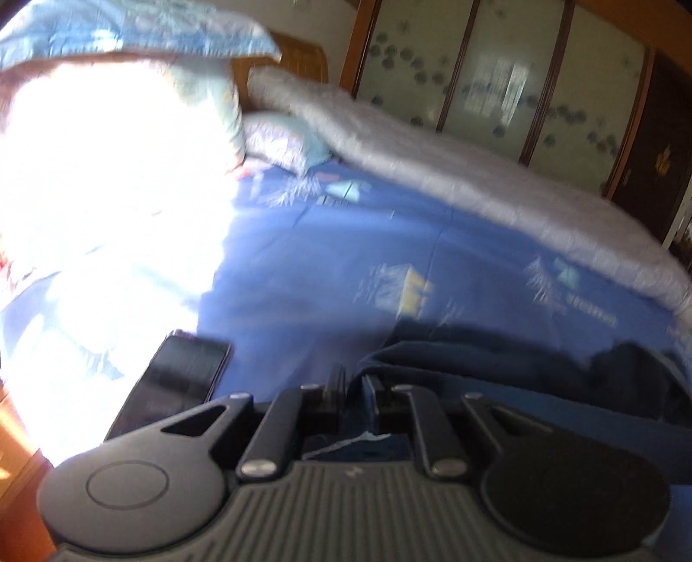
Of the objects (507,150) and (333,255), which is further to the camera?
(507,150)

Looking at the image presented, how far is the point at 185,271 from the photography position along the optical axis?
37.9 centimetres

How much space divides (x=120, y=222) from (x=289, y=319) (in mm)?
343

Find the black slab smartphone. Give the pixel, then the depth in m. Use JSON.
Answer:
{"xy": [173, 381], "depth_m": 0.250}

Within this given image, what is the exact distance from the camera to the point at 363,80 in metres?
1.864

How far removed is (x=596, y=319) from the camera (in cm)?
53.4

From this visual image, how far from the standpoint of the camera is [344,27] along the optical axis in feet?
4.984

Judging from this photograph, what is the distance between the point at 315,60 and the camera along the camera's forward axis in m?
1.342

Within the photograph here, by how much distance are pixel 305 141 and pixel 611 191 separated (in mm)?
2077

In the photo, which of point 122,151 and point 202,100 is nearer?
point 122,151

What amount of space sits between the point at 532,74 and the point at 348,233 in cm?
196.2

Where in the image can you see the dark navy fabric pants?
(510, 372)

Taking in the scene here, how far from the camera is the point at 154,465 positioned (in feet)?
0.175

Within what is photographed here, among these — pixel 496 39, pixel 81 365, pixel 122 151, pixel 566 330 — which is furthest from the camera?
pixel 496 39

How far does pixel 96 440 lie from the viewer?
18.0 centimetres

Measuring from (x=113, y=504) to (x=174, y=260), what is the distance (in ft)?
1.366

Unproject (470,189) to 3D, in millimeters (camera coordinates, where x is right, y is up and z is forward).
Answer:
(333, 306, 834)

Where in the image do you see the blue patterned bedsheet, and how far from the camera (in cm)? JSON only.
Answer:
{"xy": [329, 268], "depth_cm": 45.6}

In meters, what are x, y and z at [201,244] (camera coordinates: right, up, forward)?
(-0.226, 0.079, 0.439)

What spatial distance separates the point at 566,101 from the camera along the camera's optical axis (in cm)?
144.3
